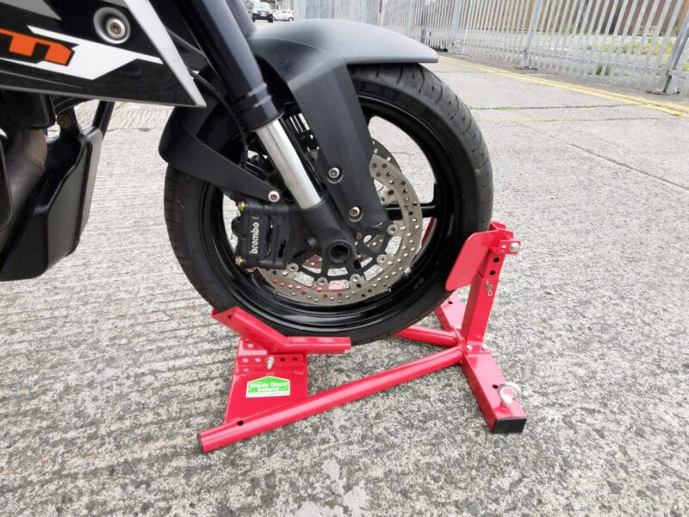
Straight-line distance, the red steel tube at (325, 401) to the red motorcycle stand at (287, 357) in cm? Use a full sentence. The red motorcycle stand at (287, 357) lies at a distance from the red steel tube at (325, 401) of about 11.7 cm.
